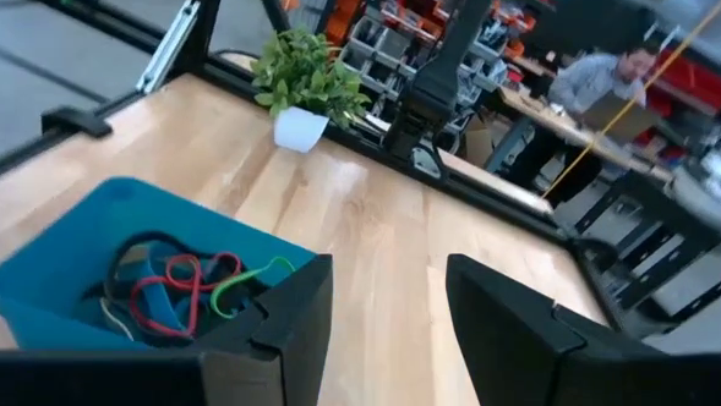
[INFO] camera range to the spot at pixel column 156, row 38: 23.9 inches.
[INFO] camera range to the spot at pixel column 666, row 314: 83.5 inches.
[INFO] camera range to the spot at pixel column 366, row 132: 26.9 inches.
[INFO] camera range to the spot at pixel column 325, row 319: 3.6 inches.
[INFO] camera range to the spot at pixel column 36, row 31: 74.6 inches.
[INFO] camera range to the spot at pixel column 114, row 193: 11.6 inches.
